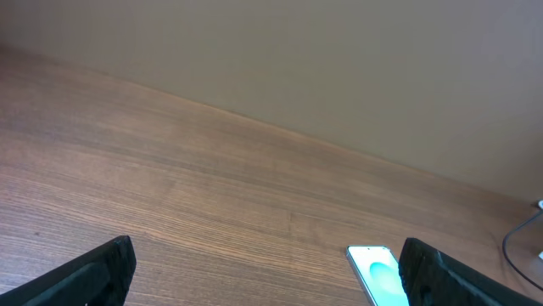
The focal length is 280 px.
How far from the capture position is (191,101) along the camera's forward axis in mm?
603

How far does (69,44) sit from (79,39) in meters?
0.026

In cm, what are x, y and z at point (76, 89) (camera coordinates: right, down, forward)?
(-35.1, -11.5, 48.9)

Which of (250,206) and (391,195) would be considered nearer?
(250,206)

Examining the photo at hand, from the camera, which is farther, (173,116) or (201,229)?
(173,116)

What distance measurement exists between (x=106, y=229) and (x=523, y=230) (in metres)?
0.775

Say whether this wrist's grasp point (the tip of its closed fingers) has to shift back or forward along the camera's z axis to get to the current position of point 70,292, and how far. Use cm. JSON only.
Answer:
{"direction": "back", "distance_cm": 3.1}

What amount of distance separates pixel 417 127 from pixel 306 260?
458 millimetres

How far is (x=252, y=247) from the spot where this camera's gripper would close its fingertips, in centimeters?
23.6

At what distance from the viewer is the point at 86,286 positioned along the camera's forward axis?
70mm

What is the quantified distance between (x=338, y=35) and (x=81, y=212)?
50.4 centimetres

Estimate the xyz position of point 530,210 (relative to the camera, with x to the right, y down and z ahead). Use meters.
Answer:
(0.661, 0.144, 0.696)

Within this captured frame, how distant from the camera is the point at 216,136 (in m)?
0.508

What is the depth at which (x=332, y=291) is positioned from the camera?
0.301 meters

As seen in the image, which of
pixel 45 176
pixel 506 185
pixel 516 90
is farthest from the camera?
pixel 506 185

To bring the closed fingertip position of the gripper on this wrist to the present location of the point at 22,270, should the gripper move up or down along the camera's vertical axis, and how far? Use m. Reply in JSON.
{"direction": "down", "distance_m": 0.062}

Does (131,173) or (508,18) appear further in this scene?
(508,18)

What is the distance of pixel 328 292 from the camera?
0.298 m

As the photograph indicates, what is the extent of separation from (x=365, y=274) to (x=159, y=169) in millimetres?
300

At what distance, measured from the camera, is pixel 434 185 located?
63.7cm

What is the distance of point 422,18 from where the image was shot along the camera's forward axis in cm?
51.3

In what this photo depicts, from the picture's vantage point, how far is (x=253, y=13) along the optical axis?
0.517 meters

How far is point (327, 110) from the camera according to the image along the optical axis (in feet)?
2.012

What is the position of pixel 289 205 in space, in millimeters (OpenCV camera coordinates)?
(26, 75, 405)

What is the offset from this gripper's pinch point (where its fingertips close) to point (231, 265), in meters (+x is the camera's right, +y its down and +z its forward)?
(-0.042, 0.084, 0.194)

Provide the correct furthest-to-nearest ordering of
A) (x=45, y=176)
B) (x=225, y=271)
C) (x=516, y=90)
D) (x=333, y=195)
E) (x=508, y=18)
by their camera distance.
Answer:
(x=516, y=90) → (x=508, y=18) → (x=333, y=195) → (x=45, y=176) → (x=225, y=271)

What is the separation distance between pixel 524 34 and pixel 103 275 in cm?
74.3
